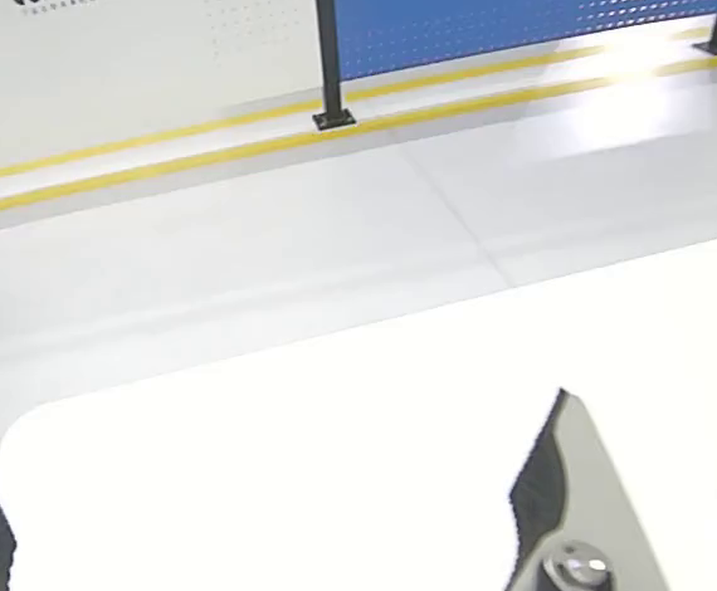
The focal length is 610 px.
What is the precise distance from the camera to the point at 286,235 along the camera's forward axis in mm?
1723

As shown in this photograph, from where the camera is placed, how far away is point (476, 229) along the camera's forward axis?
1695mm

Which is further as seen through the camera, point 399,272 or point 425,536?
point 399,272

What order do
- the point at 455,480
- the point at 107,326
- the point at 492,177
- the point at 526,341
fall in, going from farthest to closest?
the point at 492,177 > the point at 107,326 > the point at 526,341 > the point at 455,480

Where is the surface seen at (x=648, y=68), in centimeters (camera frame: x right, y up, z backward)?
(103.6, 81.1, -241.1)

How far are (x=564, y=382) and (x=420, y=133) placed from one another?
1.844m

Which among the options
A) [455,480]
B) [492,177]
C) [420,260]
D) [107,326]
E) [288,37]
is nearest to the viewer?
[455,480]

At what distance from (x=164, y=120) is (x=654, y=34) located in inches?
72.00

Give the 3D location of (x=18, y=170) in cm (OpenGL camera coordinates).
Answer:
(-121.7, 46.2, -205.4)

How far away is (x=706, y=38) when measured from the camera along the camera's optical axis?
2503 mm

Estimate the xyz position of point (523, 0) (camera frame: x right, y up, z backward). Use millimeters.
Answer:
(547, 984, -2215)

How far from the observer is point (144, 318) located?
1.482m

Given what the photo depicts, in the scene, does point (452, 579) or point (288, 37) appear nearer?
point (452, 579)

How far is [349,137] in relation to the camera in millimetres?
2151

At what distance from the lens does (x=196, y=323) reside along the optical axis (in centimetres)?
145.9

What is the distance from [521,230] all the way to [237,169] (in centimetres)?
93.4

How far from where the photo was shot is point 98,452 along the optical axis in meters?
0.354

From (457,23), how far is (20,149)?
1564 millimetres

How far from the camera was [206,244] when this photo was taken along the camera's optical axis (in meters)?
1.718

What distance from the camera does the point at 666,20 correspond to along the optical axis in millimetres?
2399

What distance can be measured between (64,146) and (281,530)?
2.110m

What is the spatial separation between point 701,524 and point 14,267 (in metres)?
1.843

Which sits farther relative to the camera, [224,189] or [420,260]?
[224,189]
